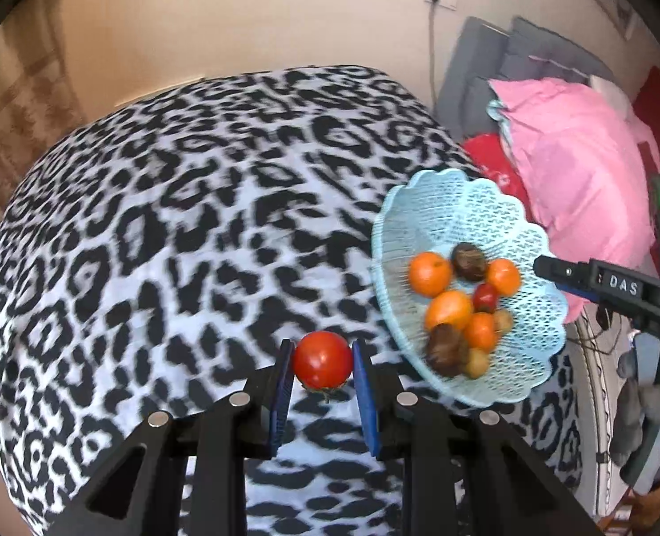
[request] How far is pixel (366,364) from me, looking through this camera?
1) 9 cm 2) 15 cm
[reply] 1)
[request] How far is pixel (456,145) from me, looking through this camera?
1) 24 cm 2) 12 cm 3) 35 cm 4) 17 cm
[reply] 3)
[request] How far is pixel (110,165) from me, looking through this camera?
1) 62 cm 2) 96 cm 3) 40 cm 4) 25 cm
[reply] 4)
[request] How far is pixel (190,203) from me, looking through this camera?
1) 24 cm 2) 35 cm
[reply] 1)
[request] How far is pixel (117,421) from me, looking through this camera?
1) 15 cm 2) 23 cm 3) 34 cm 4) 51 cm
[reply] 1)
